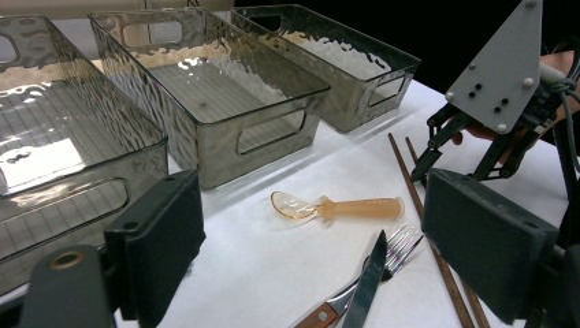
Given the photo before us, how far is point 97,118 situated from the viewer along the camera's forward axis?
0.316 meters

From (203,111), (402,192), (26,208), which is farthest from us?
(203,111)

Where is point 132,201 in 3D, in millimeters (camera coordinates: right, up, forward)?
(-112, -26, 210)

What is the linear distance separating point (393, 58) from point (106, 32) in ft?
1.246

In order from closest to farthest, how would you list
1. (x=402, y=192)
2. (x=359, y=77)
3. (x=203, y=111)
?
1. (x=402, y=192)
2. (x=203, y=111)
3. (x=359, y=77)

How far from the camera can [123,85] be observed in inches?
13.20

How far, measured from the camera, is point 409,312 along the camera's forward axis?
0.724 feet

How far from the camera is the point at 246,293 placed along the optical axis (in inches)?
8.30

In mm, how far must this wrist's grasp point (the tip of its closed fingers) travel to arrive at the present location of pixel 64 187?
146

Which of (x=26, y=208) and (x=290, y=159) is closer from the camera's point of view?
(x=26, y=208)

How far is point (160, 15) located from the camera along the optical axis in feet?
1.302

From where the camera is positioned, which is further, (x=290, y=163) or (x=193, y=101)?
(x=193, y=101)

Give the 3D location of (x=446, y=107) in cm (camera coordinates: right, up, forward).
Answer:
(15.7, 5.7, 29.5)

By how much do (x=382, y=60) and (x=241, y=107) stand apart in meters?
0.239

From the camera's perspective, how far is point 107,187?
252 mm

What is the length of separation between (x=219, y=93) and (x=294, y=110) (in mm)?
161

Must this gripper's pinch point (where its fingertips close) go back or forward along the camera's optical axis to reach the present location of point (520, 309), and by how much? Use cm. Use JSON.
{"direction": "back", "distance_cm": 4.8}

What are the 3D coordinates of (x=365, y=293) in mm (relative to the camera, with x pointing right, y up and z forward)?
(56, -95, 217)

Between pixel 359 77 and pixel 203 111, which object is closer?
pixel 203 111

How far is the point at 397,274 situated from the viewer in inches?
9.61

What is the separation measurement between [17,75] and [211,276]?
32.6 cm

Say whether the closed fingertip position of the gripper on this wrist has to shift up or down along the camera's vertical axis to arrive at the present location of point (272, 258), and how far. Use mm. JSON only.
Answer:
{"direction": "down", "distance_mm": 67}

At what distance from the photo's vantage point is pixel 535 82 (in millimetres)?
206

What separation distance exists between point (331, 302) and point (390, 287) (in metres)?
0.054

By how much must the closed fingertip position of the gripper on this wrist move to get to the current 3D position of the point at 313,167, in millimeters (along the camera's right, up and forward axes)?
(17, 4, 213)

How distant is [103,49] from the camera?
13.60 inches

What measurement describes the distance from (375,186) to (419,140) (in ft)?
0.440
